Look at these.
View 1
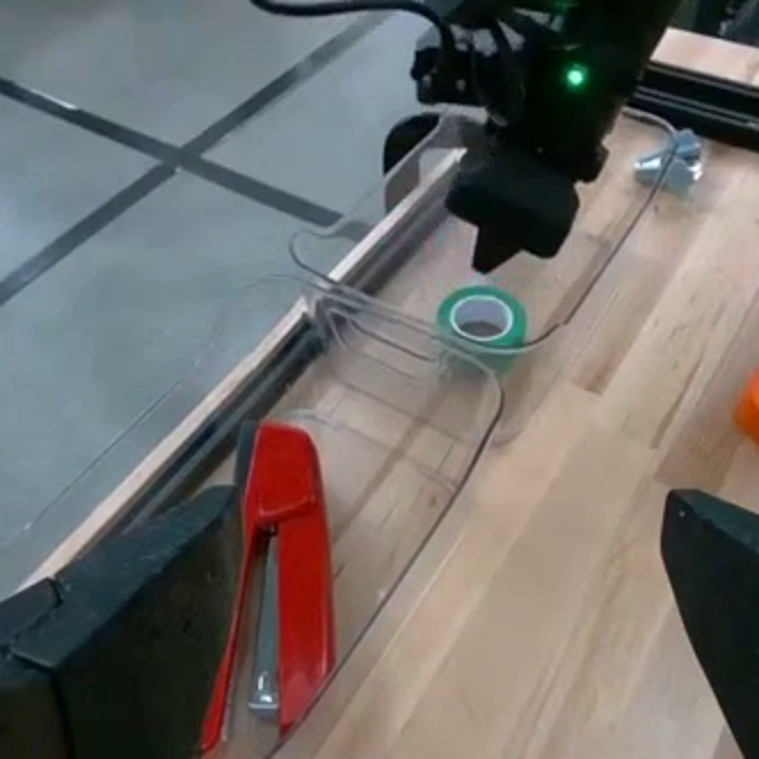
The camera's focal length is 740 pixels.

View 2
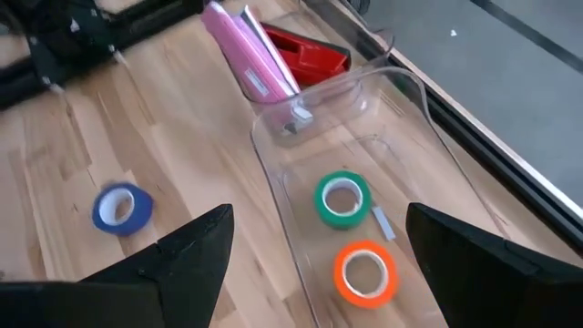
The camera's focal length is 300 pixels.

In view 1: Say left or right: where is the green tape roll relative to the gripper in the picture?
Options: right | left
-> right
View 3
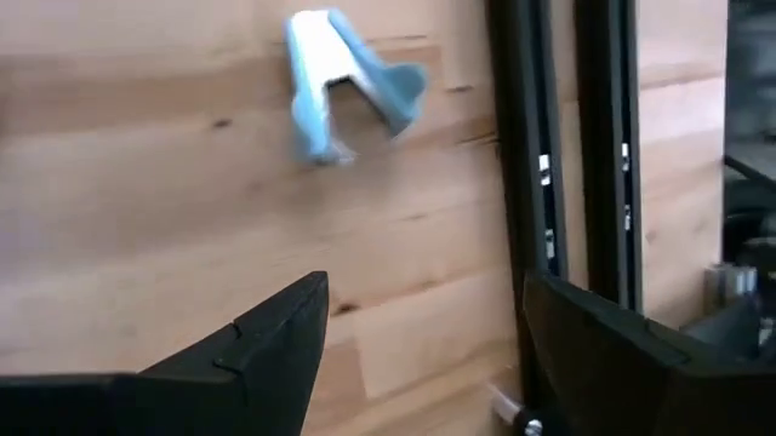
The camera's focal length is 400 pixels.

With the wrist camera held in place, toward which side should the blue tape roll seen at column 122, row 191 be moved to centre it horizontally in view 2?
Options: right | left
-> right
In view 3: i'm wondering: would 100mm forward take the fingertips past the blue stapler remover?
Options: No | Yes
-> Yes
